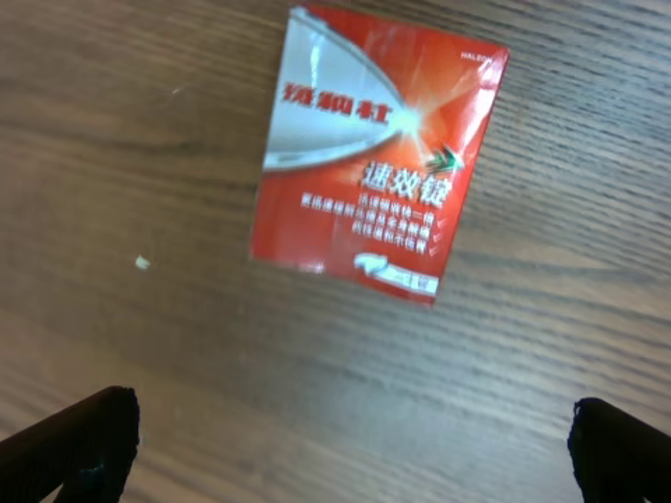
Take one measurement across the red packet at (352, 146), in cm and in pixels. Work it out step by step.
Actual span: about 7.0 cm
Endpoints: (269, 124), (469, 177)
Span in pixels = sqrt((469 - 269)^2 + (177 - 124)^2) = 207 px
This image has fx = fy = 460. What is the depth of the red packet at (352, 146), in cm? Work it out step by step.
Distance = focal length * actual span / span in pixels = 460 * 7.0 / 207 = 15.6 cm
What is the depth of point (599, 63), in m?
0.156
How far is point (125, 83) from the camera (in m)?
0.195
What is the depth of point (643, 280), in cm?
17.2
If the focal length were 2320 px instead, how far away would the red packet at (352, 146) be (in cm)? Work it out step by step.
Distance = focal length * actual span / span in pixels = 2320 * 7.0 / 207 = 78.5 cm
